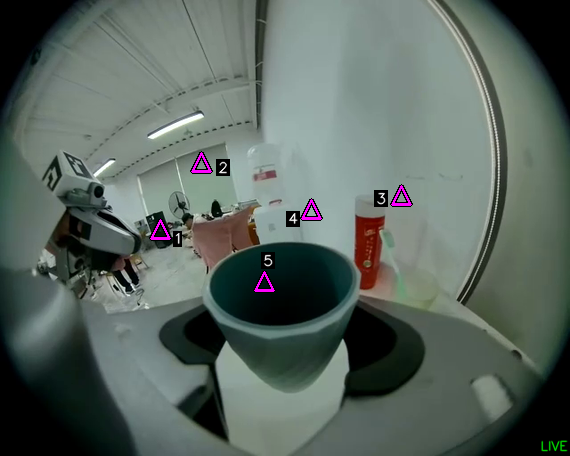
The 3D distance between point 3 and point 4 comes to 61.3 centimeters.
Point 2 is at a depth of 325.3 centimeters.
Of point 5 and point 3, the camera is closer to point 5.
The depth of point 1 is 287.5 centimeters.
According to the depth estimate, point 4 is 83.4 centimeters from the camera.
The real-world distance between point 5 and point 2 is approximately 435.9 centimeters.
